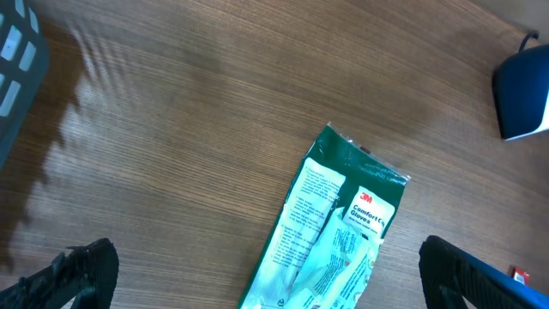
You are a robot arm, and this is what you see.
Input: Give the up/down error between the gripper's forward axis and the package @ 311,273, measured in the wrist camera view. (Unit: meters)
Output: 0.16 m down
Input: Quick one: lateral offset from the jaws to the package @ 311,273? (Unit: meters)
Output: 0.04 m right
Input: Approach-axis distance from fingertips to the package @ 311,273, please. (Unit: meters)
Output: 0.13 m
